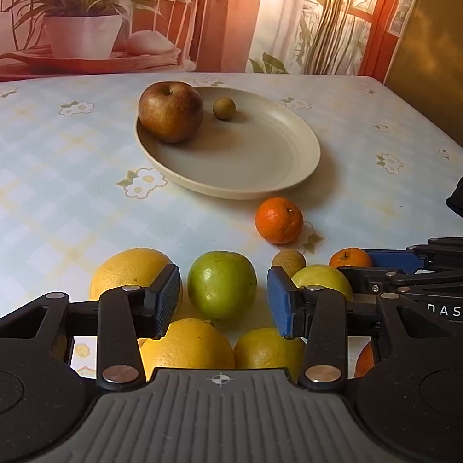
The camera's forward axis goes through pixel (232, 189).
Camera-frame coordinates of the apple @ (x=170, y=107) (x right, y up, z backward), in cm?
(-4.8, 7.9, -32.0)

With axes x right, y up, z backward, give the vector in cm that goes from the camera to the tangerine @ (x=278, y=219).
(4.5, -2.3, -26.9)

